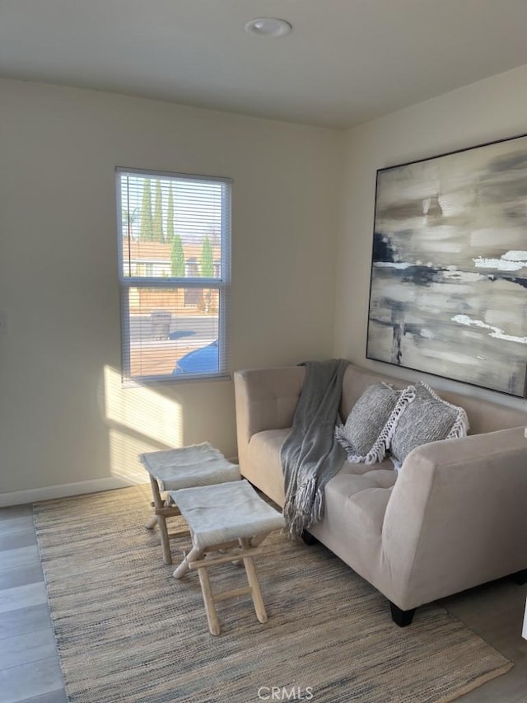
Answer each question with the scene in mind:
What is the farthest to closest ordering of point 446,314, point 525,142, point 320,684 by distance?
point 446,314
point 525,142
point 320,684

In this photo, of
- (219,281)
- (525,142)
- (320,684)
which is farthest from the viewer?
(219,281)

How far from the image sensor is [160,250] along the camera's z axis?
342cm

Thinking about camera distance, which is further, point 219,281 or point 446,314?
point 219,281

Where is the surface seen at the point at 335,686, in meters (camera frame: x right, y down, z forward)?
(0.26, 1.19, 1.88)

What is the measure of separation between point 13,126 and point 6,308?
40.1 inches

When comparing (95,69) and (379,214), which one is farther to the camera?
(379,214)

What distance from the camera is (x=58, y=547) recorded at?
9.05ft

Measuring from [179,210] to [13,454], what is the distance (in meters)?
1.83

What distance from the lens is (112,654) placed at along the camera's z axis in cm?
201

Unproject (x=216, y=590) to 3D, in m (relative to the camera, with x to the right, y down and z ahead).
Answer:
(-0.21, 1.10, 2.43)

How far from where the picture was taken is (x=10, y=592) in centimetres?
237

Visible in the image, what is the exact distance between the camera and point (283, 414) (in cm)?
347

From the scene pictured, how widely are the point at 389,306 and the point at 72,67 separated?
7.44 ft

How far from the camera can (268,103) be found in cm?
324

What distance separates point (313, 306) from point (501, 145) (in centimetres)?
172

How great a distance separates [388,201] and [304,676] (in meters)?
2.69

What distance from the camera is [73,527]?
2.98 m

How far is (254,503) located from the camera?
7.82ft

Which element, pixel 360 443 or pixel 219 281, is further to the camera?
pixel 219 281

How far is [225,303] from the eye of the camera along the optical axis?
3668 millimetres

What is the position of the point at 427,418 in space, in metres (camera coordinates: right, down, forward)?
(0.83, 0.34, 2.68)

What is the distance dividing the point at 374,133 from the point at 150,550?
296 centimetres
